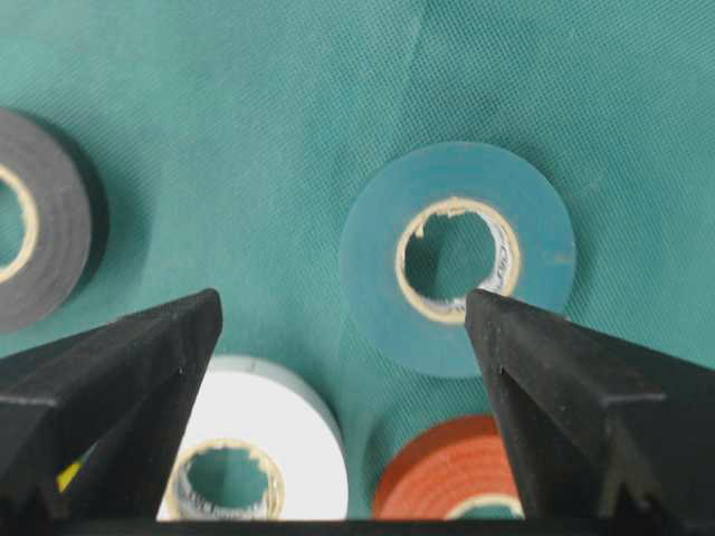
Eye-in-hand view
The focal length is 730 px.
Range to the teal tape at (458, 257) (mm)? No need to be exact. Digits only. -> 230
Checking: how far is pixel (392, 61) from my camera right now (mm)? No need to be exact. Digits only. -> 224
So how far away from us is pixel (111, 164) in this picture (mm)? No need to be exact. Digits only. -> 225
